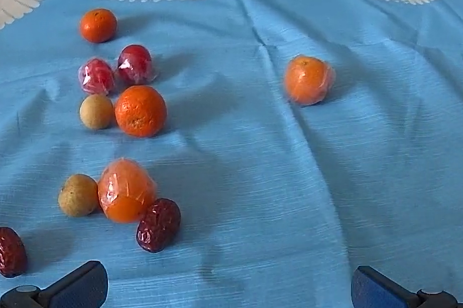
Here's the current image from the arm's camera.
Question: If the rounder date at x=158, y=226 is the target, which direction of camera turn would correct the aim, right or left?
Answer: left

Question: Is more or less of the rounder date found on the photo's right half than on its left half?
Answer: less

